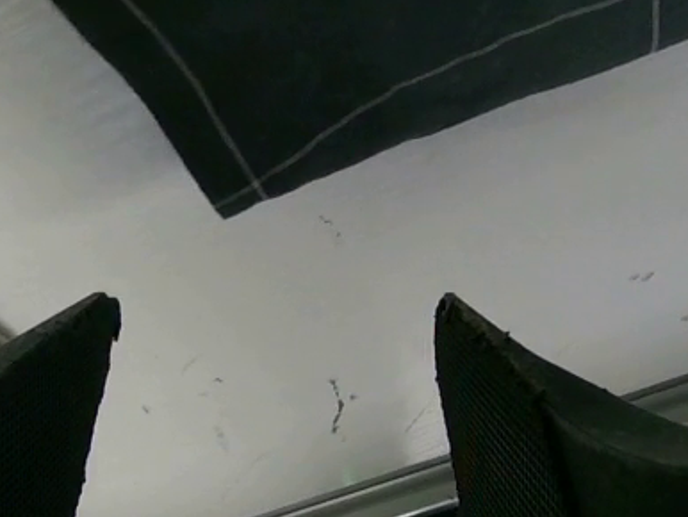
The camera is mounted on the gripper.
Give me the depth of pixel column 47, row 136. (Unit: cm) about 16.7 centimetres
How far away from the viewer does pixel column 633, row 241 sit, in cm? about 23.8 centimetres
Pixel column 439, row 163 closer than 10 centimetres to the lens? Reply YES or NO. NO
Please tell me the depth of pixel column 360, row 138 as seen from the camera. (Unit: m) about 0.180 metres
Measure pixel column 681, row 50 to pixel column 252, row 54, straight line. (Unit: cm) about 11.1 centimetres
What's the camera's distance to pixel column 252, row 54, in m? about 0.156 metres
